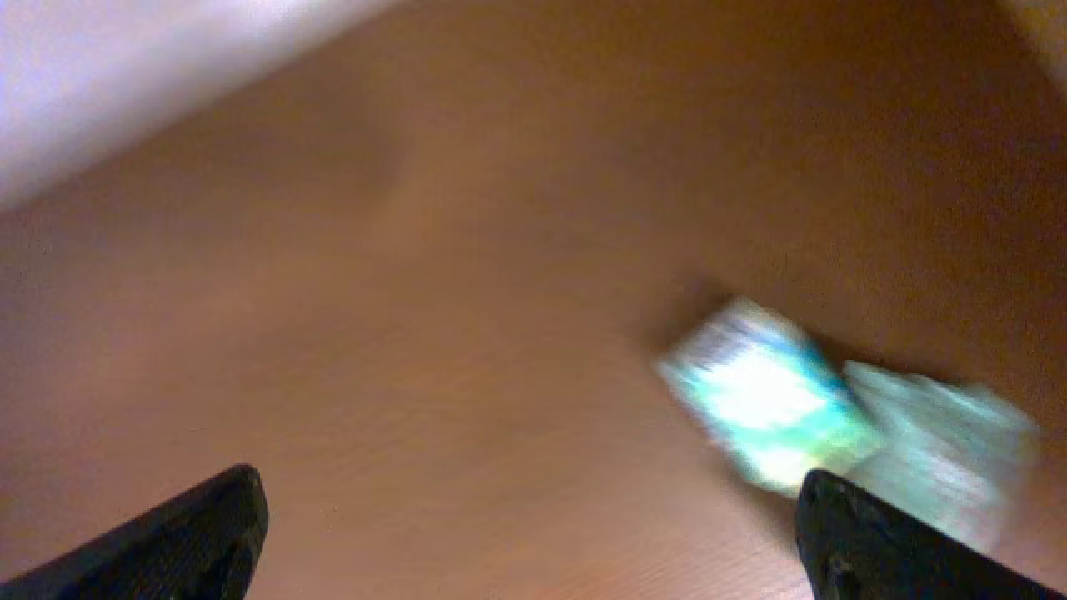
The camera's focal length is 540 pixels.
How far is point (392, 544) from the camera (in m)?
0.295
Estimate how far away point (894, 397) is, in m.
0.279
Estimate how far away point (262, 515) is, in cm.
9.6
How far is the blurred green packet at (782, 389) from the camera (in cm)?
28.8
